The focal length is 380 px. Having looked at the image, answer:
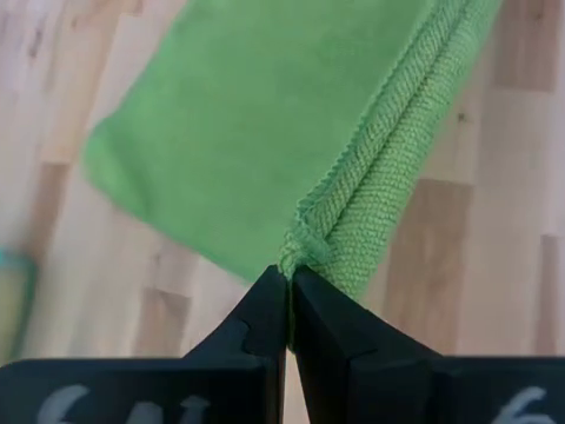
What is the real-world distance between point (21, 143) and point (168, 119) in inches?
5.46

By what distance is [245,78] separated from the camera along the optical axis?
299mm

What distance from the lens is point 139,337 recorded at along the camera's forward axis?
0.270 meters

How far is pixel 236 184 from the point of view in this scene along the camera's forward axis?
0.284 m

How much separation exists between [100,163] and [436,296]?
0.885 feet

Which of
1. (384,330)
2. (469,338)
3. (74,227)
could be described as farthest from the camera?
(74,227)

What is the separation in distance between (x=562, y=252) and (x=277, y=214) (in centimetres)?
18.1

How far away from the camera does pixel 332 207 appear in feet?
0.423

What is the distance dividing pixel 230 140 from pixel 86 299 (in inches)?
6.51

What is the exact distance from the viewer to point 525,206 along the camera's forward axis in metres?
0.259

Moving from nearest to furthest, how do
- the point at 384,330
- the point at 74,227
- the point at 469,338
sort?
the point at 384,330
the point at 469,338
the point at 74,227

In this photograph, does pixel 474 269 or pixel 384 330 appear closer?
pixel 384 330

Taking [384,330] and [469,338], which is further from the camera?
[469,338]

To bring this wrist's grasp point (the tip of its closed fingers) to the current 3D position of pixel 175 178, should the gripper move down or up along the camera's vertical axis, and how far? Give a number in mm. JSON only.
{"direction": "up", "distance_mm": 46}

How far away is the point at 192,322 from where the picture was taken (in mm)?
268

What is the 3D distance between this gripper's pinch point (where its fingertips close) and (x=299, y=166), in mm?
180

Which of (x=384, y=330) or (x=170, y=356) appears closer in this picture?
(x=384, y=330)

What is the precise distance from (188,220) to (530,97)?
0.830 ft

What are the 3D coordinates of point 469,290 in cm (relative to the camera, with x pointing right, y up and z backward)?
(11.8, -5.0, -25.3)

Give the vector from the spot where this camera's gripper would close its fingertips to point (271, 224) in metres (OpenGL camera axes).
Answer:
(-0.009, 0.011, -0.165)

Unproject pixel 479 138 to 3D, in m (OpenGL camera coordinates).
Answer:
(0.133, 0.050, -0.271)

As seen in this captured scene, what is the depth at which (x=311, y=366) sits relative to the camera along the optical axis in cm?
8.1

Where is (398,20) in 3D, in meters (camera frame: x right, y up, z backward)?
(0.086, 0.144, -0.295)

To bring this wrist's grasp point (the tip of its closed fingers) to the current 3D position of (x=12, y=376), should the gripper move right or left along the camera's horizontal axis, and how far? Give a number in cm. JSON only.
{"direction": "left", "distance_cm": 2.5}

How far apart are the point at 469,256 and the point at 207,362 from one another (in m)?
0.257

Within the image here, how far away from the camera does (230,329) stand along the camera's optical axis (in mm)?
67

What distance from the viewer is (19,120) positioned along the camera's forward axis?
1.048 feet
